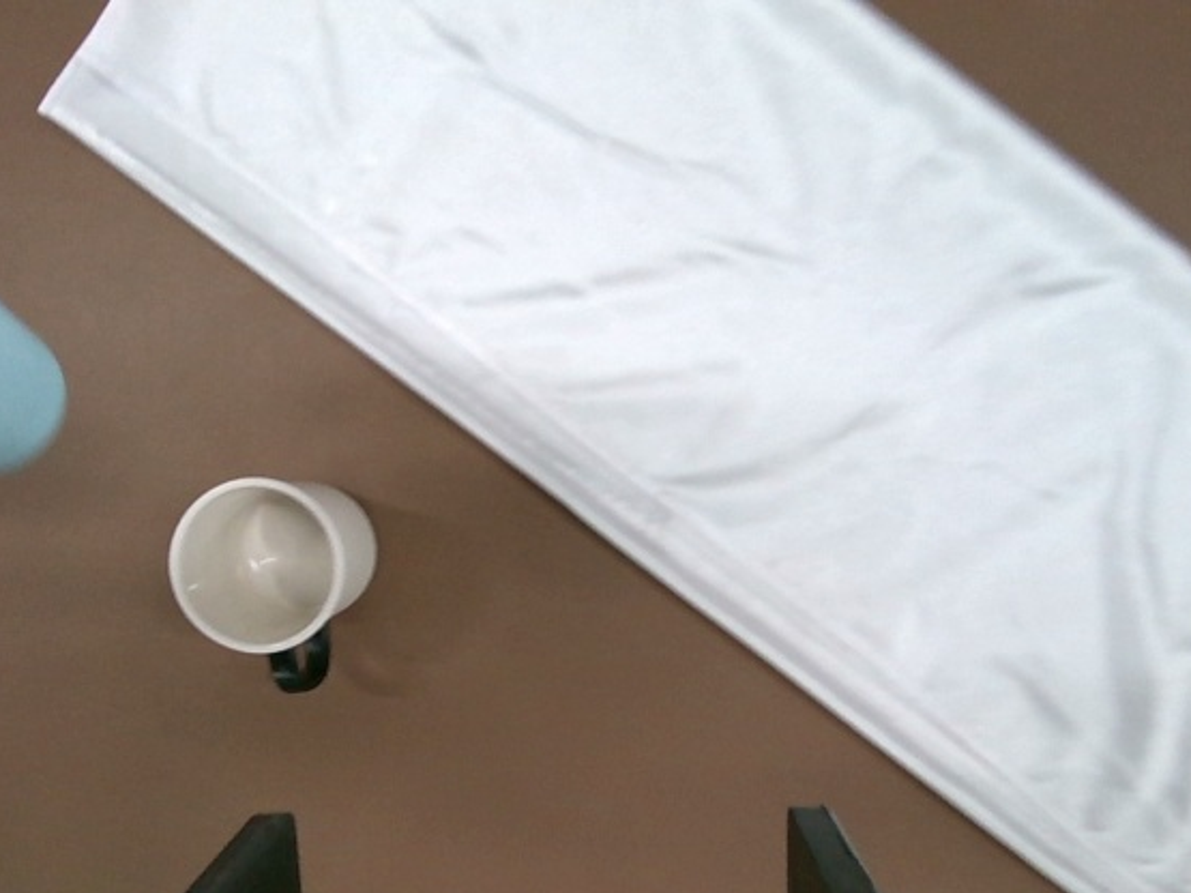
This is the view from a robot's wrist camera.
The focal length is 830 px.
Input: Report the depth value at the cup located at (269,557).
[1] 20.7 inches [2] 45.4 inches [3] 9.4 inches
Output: 1
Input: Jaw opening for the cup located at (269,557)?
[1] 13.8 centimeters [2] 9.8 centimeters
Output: 2
